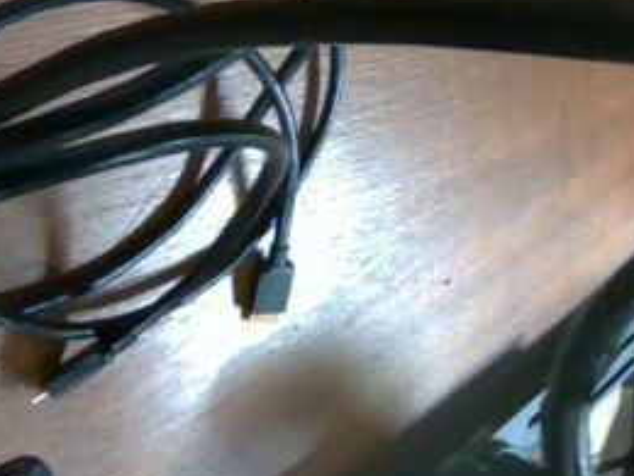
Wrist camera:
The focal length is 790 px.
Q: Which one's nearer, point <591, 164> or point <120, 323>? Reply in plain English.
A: Closer: point <120, 323>
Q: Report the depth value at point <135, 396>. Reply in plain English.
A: Point <135, 396> sits about 29.5 centimetres away.
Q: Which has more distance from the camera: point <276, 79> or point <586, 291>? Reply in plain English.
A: Farther: point <586, 291>
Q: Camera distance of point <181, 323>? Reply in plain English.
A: 30.0 centimetres or so.
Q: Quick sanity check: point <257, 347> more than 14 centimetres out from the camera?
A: yep
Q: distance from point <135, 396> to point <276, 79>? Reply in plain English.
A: 12.4 centimetres
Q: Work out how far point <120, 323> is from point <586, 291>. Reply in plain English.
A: Around 32.7 centimetres, point to point.
